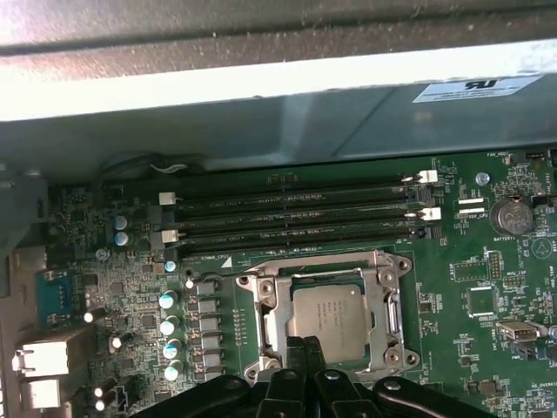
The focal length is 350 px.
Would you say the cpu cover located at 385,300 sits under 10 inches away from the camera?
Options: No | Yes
Yes
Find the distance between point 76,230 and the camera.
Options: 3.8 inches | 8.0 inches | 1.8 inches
8.0 inches
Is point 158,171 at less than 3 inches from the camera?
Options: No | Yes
No
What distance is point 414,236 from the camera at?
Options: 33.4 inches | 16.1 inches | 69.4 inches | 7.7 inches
7.7 inches
